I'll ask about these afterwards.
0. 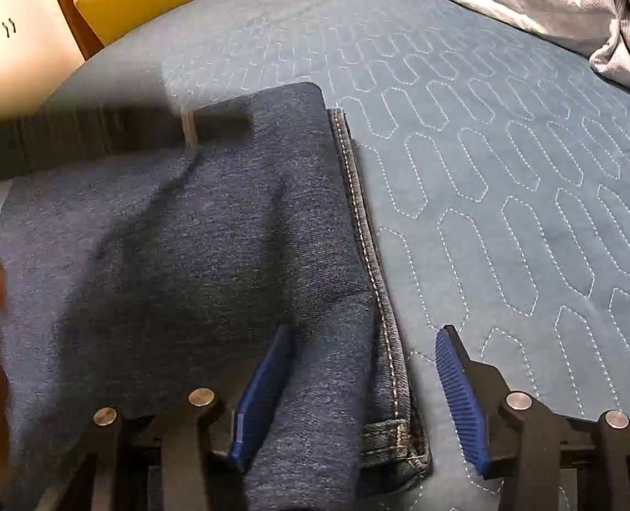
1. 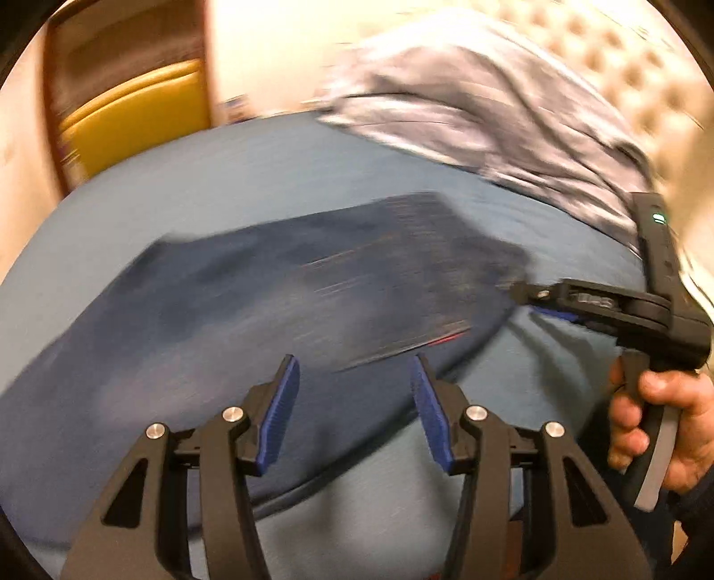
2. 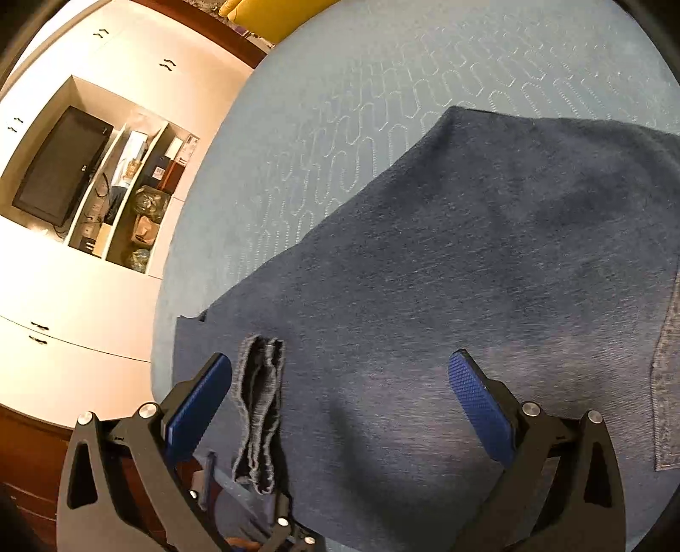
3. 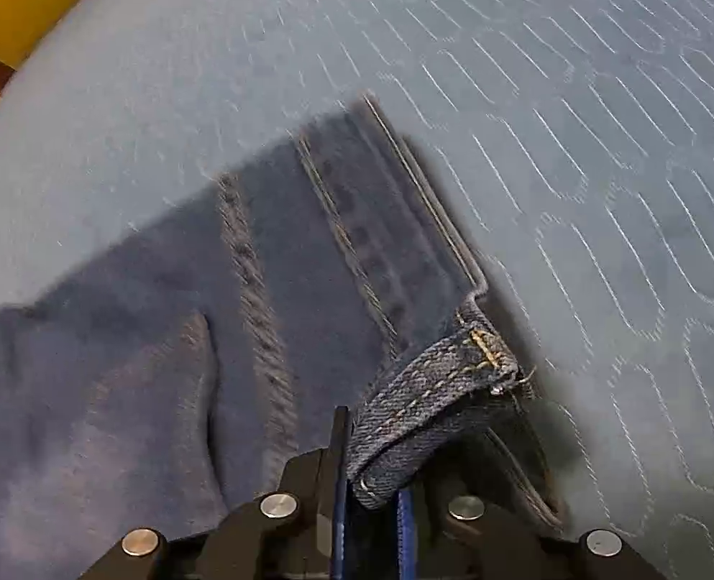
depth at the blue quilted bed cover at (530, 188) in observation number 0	0.15 meters
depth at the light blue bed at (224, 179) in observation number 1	0.49 meters
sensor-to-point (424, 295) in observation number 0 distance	0.14 meters
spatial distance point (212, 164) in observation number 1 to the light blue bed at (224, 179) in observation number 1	0.17 meters
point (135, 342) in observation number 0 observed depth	0.12 meters
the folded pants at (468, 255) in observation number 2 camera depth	0.14 meters
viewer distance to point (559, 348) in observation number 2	0.09 meters
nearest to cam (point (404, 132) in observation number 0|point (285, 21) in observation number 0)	point (404, 132) in observation number 0
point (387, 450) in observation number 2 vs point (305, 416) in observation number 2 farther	point (305, 416) in observation number 2
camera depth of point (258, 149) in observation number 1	0.67 meters
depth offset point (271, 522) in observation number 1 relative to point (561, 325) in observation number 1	-0.11 meters
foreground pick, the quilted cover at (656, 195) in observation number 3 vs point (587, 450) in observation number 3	point (587, 450) in observation number 3
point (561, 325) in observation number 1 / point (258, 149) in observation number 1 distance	0.80 meters
